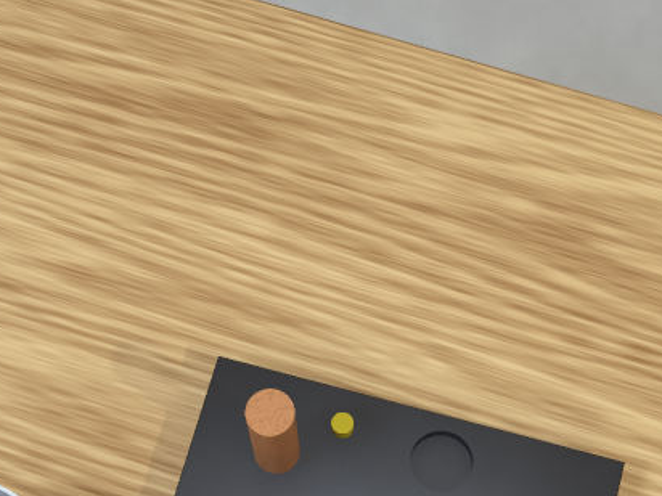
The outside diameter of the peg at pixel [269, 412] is 1.6 centimetres.
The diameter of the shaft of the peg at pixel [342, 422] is 0.8 centimetres.
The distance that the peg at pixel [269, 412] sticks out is 4.9 centimetres.
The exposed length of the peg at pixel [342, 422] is 0.6 centimetres.
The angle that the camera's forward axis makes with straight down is 22°.
